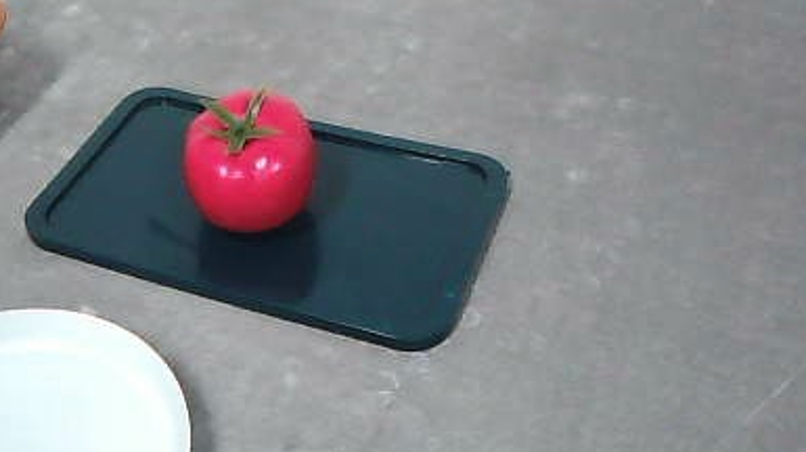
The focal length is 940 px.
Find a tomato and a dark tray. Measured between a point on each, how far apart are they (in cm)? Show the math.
Tomato: pixel (250, 151), depth ≈ 51.3 cm
Dark tray: pixel (375, 264), depth ≈ 53.4 cm
Difference in the image plane ≈ 9.3 cm
Depth difference = 53.4 − 51.3 = 2.1 cm
Total distance = √(difference in the image plane² + depth difference²) = √(9.3² + 2.1²) = 9.5 cm
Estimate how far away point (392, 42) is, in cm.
69.3
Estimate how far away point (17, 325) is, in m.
0.501
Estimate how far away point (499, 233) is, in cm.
55.2
